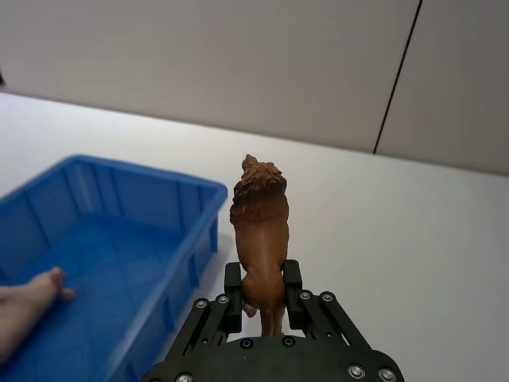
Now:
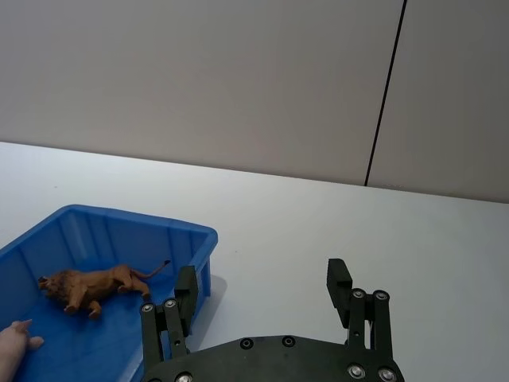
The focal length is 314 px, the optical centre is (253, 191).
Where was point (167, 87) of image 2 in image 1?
[174, 39]
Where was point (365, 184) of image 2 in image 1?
[374, 151]
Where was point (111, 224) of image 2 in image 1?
[118, 176]
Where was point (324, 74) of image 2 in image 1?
[341, 33]
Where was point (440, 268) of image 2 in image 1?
[443, 237]
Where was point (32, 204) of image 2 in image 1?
[34, 155]
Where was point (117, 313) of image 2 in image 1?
[124, 264]
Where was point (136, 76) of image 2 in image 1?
[142, 26]
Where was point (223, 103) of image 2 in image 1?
[232, 59]
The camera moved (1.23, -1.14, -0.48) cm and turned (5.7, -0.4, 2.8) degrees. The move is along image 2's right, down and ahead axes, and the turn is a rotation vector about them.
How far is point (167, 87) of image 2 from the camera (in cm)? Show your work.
In image 1: (174, 39)
Lens distortion: small
Corrected for the turn = (174, 39) rotated by (-5.7, 0.4, -2.8) degrees = (173, 80)
Parallax in y = 80 − 87 = -7 px, too small to triangulate
Depth by eye ≈ 53.4 cm
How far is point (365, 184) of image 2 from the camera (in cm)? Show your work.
In image 1: (374, 151)
Lens distortion: small
Corrected for the turn = (374, 151) rotated by (-5.7, 0.4, -2.8) degrees = (374, 177)
Parallax in x = 374 − 365 = 9 px, too small to triangulate
Depth by eye ≈ 54.3 cm
